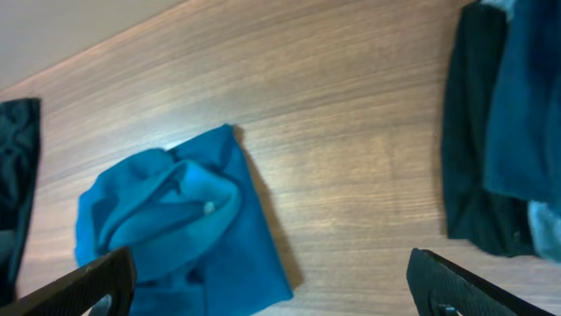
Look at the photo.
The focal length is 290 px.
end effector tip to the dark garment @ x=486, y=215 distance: 0.252 m
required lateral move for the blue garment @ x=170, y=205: Left
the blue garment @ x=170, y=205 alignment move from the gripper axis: Left: 0.139 m, then down: 0.137 m
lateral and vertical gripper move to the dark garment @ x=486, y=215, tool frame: Right: 0.190 m, then down: 0.085 m
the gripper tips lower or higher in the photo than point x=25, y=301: Higher
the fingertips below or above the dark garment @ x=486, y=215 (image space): Below
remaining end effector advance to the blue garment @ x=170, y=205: 0.233 m
